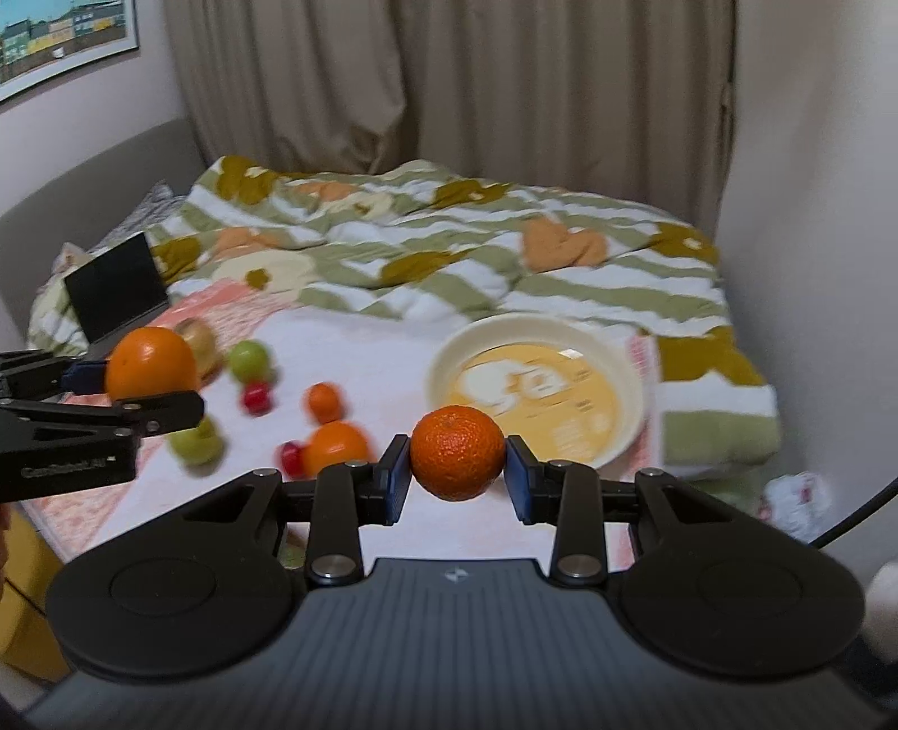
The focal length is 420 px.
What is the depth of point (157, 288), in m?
0.904
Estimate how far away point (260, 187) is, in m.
1.128
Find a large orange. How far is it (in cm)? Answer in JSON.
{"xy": [456, 455], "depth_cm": 12.7}
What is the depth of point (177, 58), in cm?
119.3
